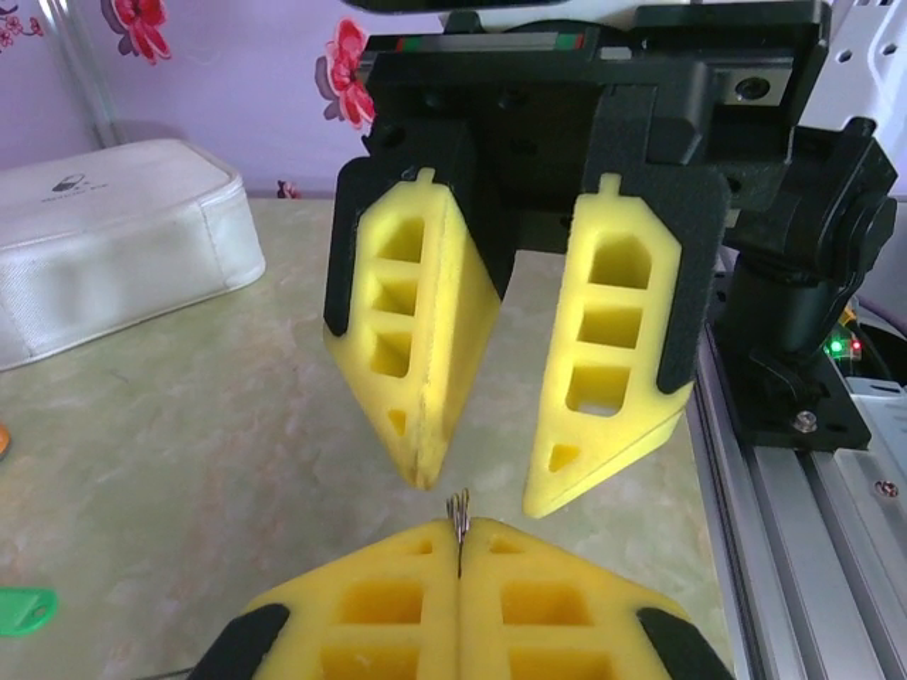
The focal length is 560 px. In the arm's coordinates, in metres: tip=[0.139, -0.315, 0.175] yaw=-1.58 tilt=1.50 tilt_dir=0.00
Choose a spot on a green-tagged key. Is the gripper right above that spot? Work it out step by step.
Green-tagged key: pixel (26, 608)
Going straight down, the gripper lands: below the picture
Gap right in the picture ≈ -0.214 m
Gap up in the picture ≈ 0.080 m
Picture right, in the arm's axes = (cos(yaw), sin(yaw)) = (cos(-1.58), sin(-1.58)) = (-0.009, -1.000)
Picture up, in the arm's axes = (-sin(yaw), cos(yaw)) = (1.000, -0.009)
Move = gap right * picture right + gap up * picture up = -0.214 * (-0.009, -1.000) + 0.080 * (1.000, -0.009) = (0.082, 0.213) m
Target = tip + move = (0.139, -0.315) + (0.082, 0.213) = (0.221, -0.102) m
Distance to move = sqrt(0.082^2 + 0.213^2) = 0.228 m
Lined up (within 0.02 m)? 0.228 >= 0.02, so no
